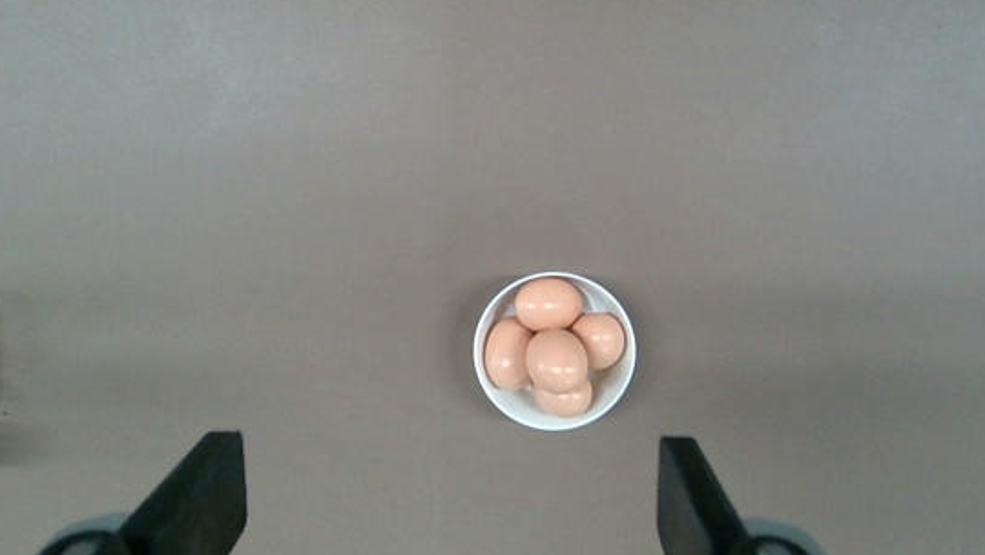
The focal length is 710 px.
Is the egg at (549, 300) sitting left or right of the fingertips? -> right
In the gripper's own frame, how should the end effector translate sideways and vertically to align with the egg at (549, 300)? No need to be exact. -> right: 5 cm; down: 6 cm
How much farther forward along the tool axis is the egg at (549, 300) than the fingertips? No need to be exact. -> ~35 cm
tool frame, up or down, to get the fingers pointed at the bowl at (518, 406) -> down
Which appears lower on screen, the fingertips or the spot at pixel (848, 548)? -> the spot at pixel (848, 548)
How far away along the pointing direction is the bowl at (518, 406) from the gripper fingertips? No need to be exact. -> ~35 cm
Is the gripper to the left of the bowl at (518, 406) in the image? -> yep
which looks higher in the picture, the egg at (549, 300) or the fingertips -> the egg at (549, 300)
